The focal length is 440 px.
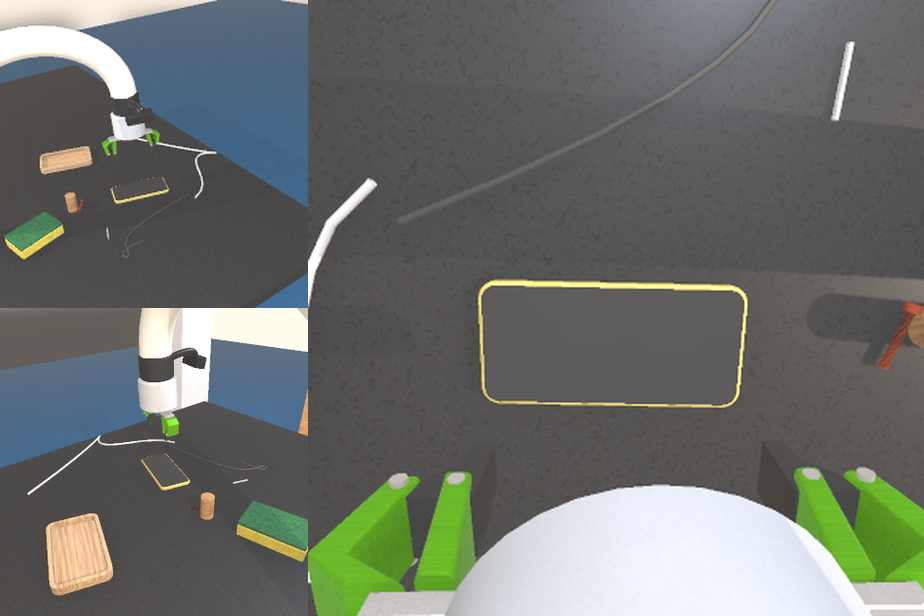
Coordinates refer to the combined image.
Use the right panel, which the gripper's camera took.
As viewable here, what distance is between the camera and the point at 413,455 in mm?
259

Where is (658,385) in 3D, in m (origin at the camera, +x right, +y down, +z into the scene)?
(0.024, 0.044, 0.244)

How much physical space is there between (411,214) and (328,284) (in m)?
0.064

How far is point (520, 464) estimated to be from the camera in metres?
0.262

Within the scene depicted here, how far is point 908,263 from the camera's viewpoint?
24.1cm

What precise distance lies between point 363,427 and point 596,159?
0.205 m

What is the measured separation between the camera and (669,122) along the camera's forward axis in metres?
0.223

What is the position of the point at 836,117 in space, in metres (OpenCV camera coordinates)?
(0.111, -0.096, 0.221)

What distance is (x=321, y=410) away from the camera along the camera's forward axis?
252mm

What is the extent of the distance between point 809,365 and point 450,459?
0.219 meters

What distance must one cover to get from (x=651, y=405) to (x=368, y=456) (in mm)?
173

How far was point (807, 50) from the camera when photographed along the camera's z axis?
0.217 meters

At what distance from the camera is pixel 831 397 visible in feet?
0.843

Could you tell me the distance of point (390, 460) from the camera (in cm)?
26.0

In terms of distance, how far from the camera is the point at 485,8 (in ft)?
0.687

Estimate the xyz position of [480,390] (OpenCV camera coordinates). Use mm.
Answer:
(-79, 48, 251)
